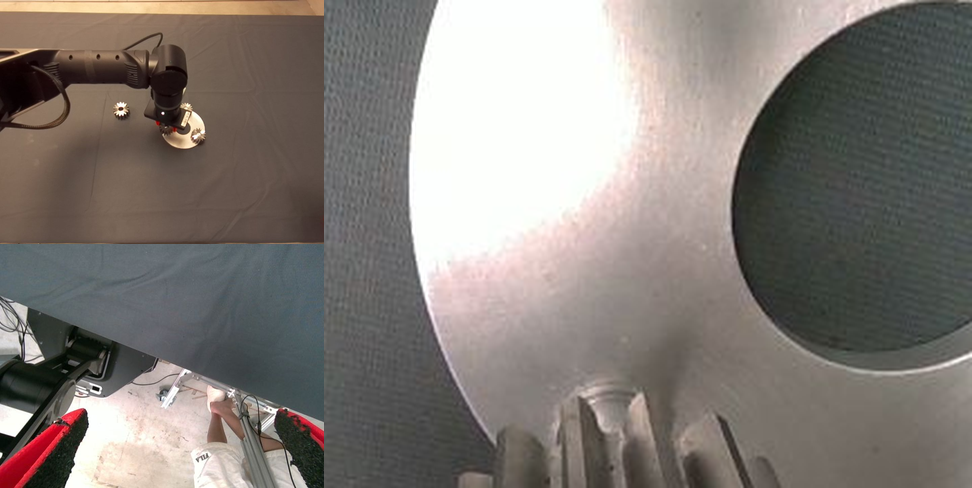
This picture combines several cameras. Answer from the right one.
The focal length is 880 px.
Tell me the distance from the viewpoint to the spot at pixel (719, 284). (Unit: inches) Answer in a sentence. The range from the camera to the spot at pixel (719, 284) is 5.1 in.
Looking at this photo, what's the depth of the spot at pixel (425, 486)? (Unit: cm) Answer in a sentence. Seen from the camera, the spot at pixel (425, 486) lies at a depth of 13.6 cm.
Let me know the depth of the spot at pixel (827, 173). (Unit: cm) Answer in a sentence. The estimated depth of the spot at pixel (827, 173) from the camera is 13.3 cm.
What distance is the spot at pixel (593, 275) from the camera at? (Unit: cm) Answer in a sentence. The range from the camera to the spot at pixel (593, 275) is 12.6 cm.
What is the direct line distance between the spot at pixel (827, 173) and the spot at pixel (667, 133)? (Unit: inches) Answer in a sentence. The direct distance between the spot at pixel (827, 173) and the spot at pixel (667, 133) works out to 1.0 in.
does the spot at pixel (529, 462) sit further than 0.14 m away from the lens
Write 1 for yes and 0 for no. 0
